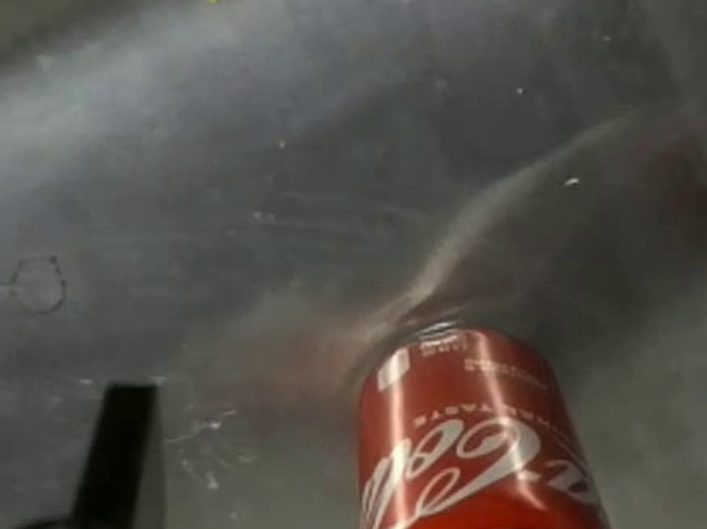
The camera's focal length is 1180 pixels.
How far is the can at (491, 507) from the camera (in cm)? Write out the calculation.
Physical span ≈ 5.3 cm
Opposite edges: (362, 511), (601, 505)
Apparent span = √((601 - 362)² + (511 - 505)²) = 239 px
Depth = focal length · physical span / apparent span = 1180 · 5.3 / 239 = 26.2 cm
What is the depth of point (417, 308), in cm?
32.7
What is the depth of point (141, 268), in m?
0.33
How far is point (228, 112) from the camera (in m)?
0.31
